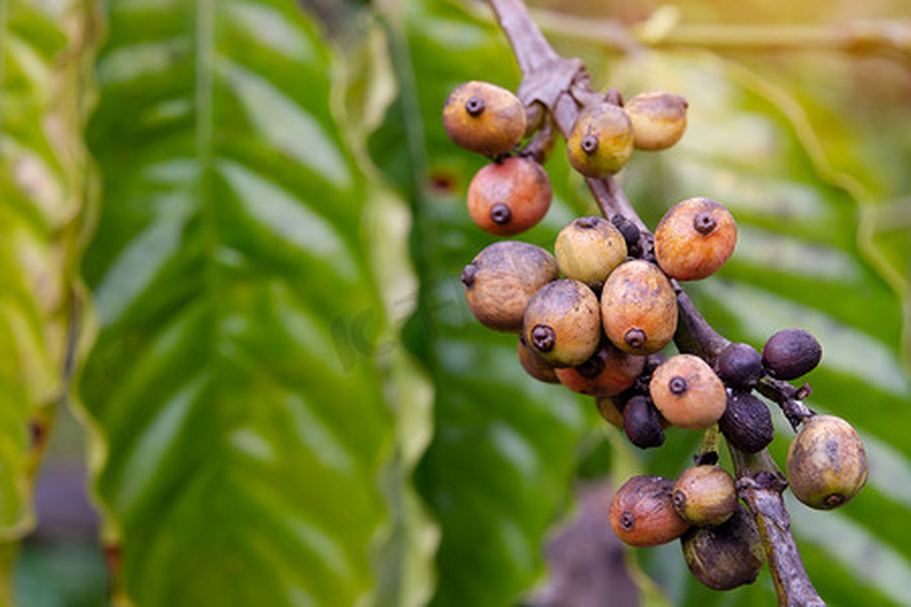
1. camera to the coffee cherry at pixel 507,282 distance pls
In millimeters, please. Digits only.
241
2. What's the camera depth reading for the dark purple coffee cherry at pixel 792,355 (millimeters)? Digits only.
229
3. How much distance separates the camera from the coffee berry cluster (millimeters)? Digits only.
224
4. depth from camera for the spot at pixel 531,177
In millimeters, please. Digits only.
254
5. Estimate the distance that separates the coffee berry cluster at pixel 634,324 and the coffee cherry at pixel 507,282. In millimeters, please. Digits only.
25
6. What is the depth value of the spot at pixel 656,294 (millimeters)? Digits only.
225
7. what depth is the spot at pixel 713,496 at
In millimeters, please. Digits only.
224
